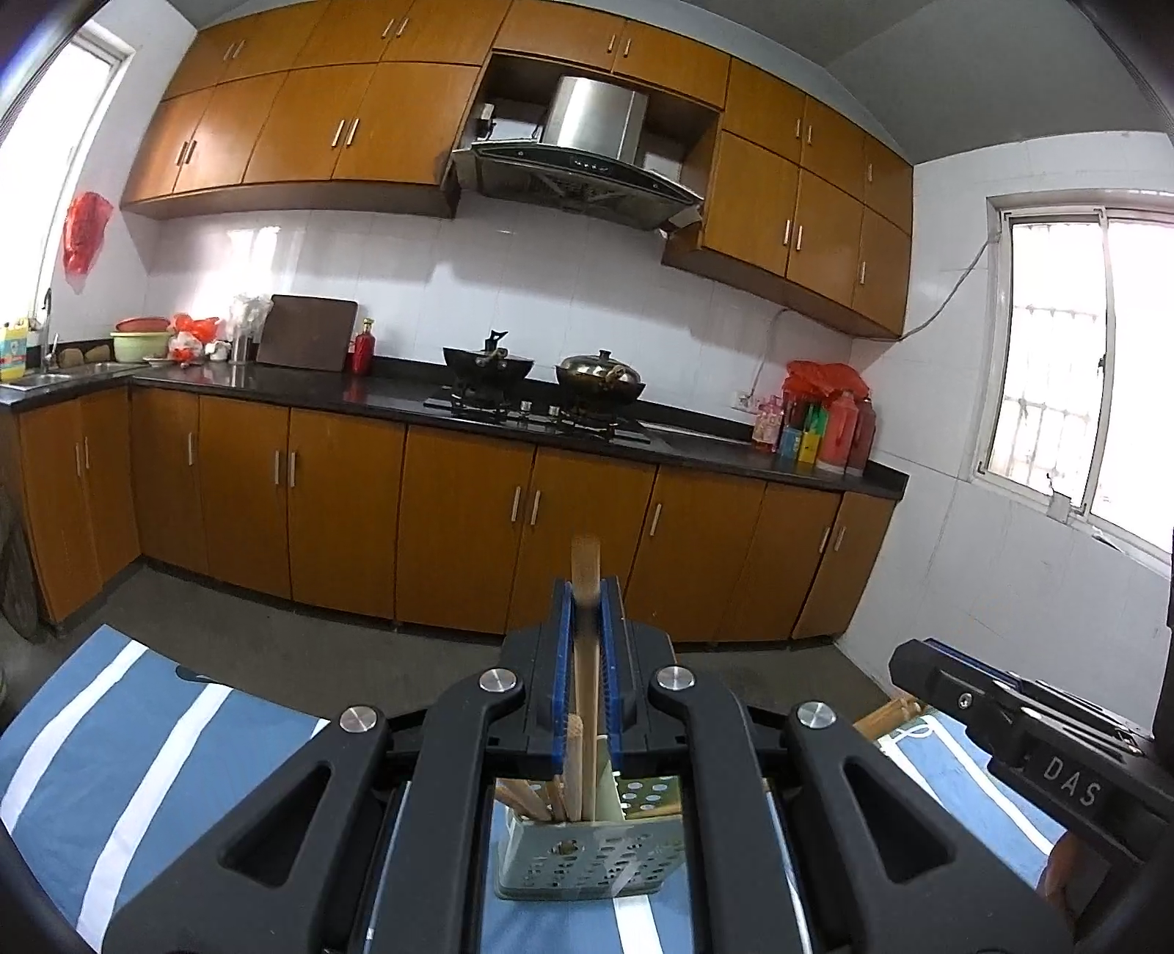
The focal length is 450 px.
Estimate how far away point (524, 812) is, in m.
0.174
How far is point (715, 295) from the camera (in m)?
1.834
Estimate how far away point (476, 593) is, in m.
1.392
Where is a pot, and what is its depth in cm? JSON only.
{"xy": [593, 379], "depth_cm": 147.2}
